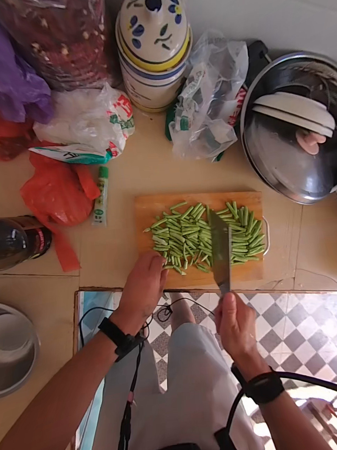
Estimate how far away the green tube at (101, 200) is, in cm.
44.9
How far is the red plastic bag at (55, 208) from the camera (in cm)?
41.8
